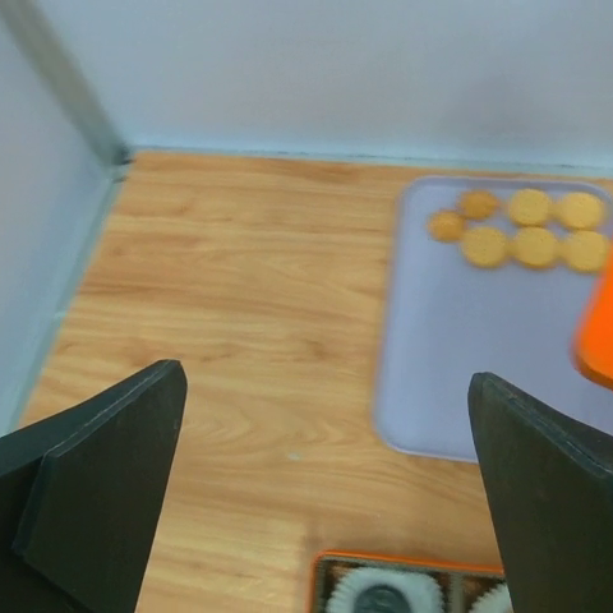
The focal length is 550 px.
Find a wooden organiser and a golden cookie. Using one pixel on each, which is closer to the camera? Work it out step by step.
Wooden organiser: pixel (464, 580), depth ≈ 40.7 cm
Golden cookie: pixel (483, 245), depth ≈ 56.3 cm
Compare the depths: 40.7 < 56.3
Closer: wooden organiser
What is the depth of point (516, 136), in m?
0.595
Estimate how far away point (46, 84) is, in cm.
61.3
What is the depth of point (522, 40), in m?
0.494
